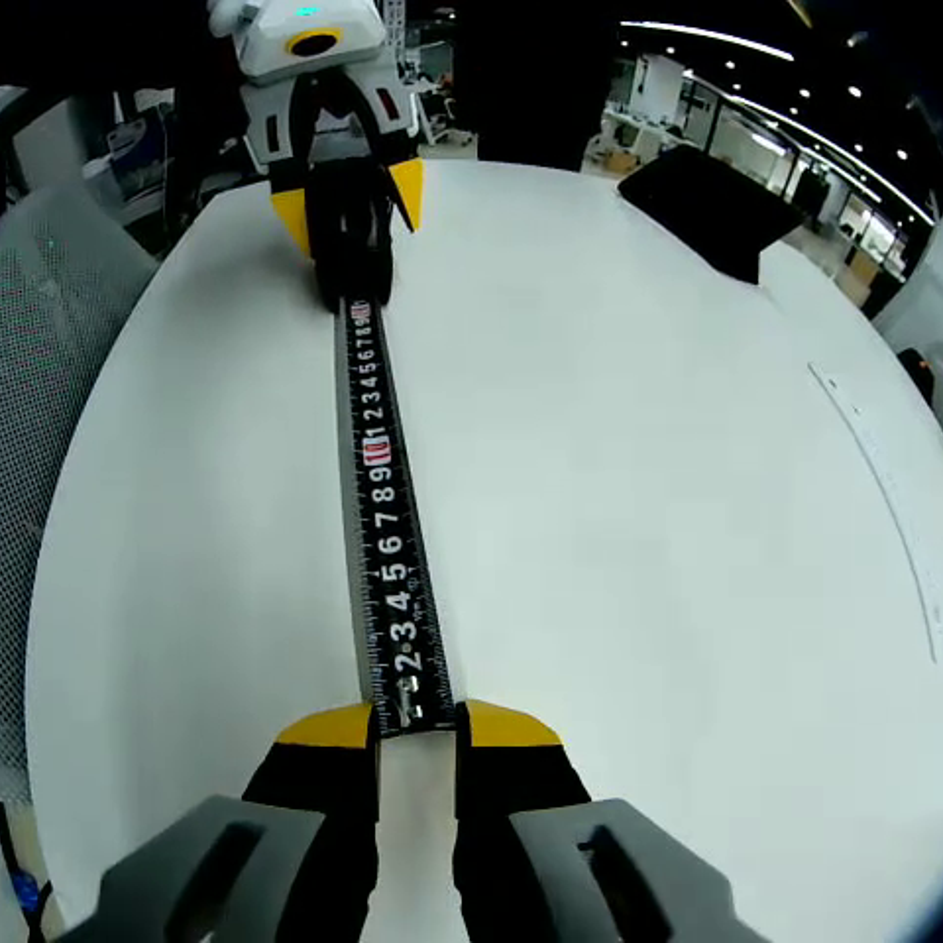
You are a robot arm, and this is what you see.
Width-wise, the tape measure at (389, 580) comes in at 2.5 cm.
